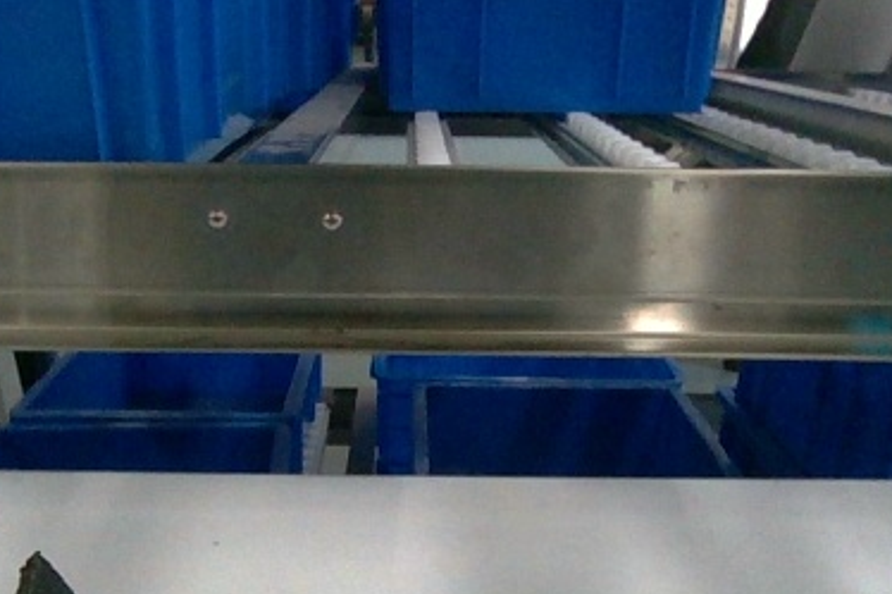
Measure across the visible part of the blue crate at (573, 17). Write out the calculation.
Real size: about 32.5 cm
Edges: (377, 16), (718, 19)
Size in pixels = sqrt((718 - 377)^2 + (19 - 16)^2) = 341 px
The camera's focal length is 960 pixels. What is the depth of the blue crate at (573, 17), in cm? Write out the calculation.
Depth = focal length * real size / size in pixels = 960 * 32.5 / 341 = 91.5 cm
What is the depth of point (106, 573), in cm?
49.0
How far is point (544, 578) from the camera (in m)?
0.495
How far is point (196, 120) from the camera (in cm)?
56.0
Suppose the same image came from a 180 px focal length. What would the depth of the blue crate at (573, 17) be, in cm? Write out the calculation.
Depth = focal length * real size / size in pixels = 180 * 32.5 / 341 = 17.2 cm
